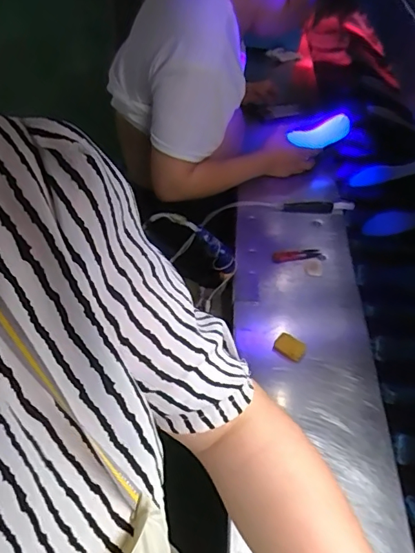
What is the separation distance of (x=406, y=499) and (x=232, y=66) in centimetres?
82.9

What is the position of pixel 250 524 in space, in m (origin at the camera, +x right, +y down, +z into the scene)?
(0.029, 0.165, 0.324)

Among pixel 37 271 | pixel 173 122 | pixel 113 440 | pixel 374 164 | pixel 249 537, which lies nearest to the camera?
pixel 37 271

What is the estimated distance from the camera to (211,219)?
3.645 ft

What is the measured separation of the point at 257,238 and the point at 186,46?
42.1 centimetres

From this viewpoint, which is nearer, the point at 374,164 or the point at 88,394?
the point at 88,394

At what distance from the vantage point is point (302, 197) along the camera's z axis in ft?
3.81

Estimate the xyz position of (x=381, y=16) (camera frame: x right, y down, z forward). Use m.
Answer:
(0.374, -0.559, 1.044)

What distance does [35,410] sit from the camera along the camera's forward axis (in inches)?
8.64

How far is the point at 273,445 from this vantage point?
0.33 metres

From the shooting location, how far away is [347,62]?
1920 mm

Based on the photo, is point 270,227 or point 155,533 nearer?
point 155,533

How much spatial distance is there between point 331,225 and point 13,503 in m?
1.01

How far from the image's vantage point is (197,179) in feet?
3.62

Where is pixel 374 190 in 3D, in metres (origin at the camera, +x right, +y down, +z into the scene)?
(0.431, -0.222, 1.256)

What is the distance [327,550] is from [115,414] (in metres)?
0.16

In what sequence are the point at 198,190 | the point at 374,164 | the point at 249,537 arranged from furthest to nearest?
the point at 374,164 > the point at 198,190 > the point at 249,537

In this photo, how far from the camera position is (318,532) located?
0.30 metres

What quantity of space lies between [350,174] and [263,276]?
0.54m

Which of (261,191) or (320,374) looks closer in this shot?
(320,374)

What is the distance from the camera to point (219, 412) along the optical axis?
12.66 inches

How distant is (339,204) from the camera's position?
3.719ft

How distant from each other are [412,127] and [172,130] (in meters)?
0.74
